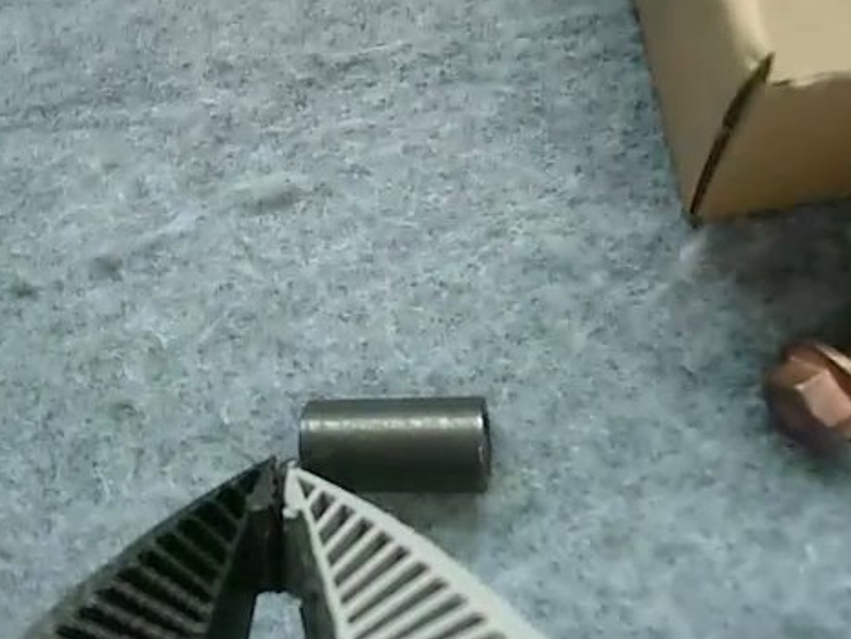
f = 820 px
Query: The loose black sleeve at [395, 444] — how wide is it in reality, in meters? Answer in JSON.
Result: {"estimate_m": 0.017}
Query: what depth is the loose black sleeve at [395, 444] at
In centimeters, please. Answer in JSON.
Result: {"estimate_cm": 14.7}
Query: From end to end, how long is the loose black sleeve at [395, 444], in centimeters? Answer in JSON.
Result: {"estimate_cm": 3.5}
